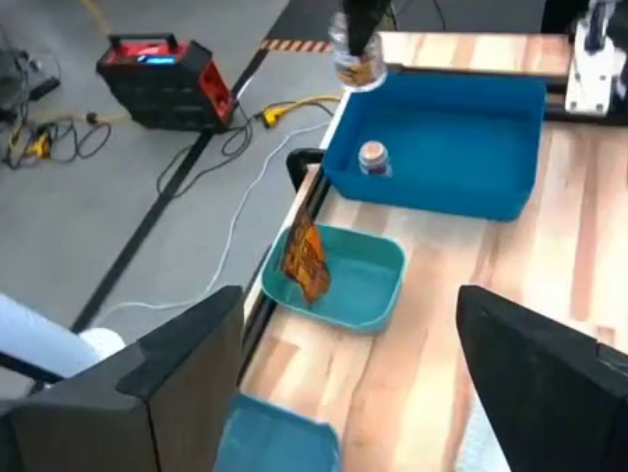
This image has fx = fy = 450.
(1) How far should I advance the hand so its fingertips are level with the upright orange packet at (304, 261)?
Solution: Close to 359 millimeters.
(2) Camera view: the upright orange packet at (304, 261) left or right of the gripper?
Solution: The upright orange packet at (304, 261)? left.
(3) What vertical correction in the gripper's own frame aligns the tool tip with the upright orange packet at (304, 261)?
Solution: It's 153 millimeters down in the gripper's frame.
